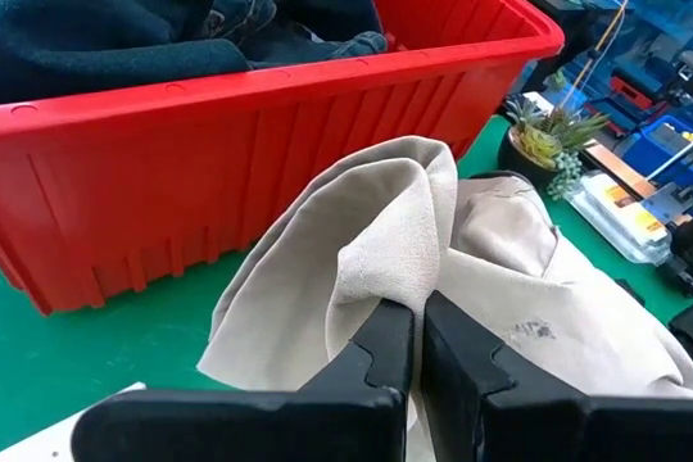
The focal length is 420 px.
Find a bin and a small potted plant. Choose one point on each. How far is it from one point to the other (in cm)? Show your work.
Bin: at (117, 184), depth ≈ 24.2 cm
Small potted plant: at (547, 136), depth ≈ 59.4 cm
Gap across the image ≈ 42.4 cm
Depth gap = 59.4 − 24.2 = 35.2 cm
Distance = √(gap across the image² + depth gap²) = √(42.4² + 35.2²) = 55.1 cm
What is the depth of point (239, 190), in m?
0.32
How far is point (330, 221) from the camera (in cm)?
14.2
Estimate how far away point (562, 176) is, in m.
0.61
